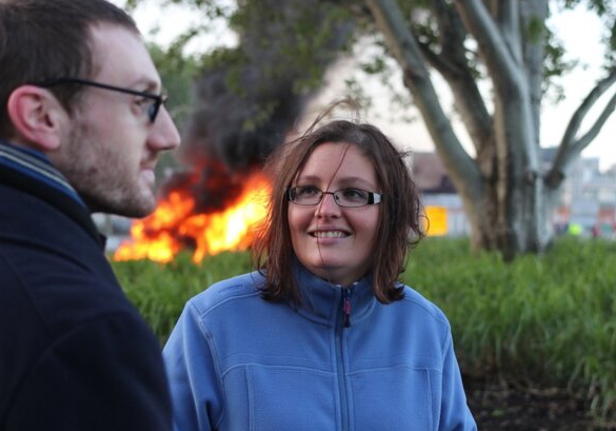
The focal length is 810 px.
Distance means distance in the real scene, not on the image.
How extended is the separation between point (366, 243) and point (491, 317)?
12.5ft

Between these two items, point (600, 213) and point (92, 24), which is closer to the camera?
point (92, 24)

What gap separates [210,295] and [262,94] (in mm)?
15368

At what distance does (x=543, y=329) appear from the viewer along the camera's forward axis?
5659 mm

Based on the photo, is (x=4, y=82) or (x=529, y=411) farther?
(x=529, y=411)

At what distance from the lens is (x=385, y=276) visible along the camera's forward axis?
87.1 inches

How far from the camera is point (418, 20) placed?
14.6 m

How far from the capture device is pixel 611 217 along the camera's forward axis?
50.2 m

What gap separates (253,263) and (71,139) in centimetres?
117

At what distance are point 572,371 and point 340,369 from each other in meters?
3.97

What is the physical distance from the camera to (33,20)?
1278 millimetres

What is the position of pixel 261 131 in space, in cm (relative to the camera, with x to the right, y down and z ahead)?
(-116, -211, 2013)

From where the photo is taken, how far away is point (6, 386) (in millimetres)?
1059

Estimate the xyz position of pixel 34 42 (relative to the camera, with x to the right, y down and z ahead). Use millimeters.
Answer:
(-432, -272, 1270)

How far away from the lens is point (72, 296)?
3.58ft

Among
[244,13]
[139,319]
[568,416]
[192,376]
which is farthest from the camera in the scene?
[244,13]

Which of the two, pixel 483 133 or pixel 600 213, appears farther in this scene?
pixel 600 213

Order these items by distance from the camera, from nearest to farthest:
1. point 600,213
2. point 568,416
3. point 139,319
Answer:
point 139,319 → point 568,416 → point 600,213

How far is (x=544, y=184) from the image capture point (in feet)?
38.4

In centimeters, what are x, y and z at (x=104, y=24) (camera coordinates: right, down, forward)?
(-34, -32, 134)

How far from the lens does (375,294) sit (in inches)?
85.2

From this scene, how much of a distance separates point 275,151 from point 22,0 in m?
1.27

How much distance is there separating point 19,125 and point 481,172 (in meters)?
10.6
